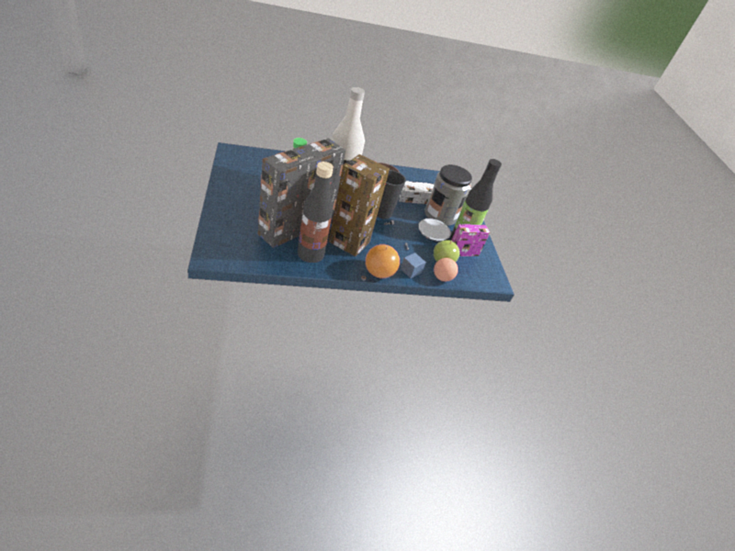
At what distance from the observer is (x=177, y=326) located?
1.943 m

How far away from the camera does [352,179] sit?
3.310ft

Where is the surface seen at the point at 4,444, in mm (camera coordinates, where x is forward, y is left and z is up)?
(1508, 1122, -520)

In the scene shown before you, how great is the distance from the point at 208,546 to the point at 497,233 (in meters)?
2.143

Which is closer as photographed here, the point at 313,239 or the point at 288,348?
the point at 313,239

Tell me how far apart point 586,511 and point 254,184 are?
1590 mm

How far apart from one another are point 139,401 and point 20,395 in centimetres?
37.1

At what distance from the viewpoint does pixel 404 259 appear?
3.621 ft

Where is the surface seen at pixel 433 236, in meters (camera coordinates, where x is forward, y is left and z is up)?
(1.234, -0.166, 0.099)

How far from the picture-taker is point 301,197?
105.5 centimetres

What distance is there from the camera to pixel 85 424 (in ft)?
5.246

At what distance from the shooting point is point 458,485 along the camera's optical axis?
1.710m

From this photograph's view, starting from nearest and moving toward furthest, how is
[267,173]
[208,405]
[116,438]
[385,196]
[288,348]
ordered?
[267,173], [385,196], [116,438], [208,405], [288,348]

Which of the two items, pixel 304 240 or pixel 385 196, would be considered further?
pixel 385 196

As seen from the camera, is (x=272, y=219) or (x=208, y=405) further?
(x=208, y=405)

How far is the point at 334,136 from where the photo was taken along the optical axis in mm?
1115

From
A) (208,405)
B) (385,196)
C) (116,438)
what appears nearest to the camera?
(385,196)

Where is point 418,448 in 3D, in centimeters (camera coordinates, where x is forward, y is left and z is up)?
(177.8, -18.6, -63.1)

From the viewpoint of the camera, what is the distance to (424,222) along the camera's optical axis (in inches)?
49.38

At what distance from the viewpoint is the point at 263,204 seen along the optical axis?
3.428 ft

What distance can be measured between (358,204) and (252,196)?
32.1 cm

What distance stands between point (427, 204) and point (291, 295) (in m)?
1.066

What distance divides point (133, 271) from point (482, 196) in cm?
160.4
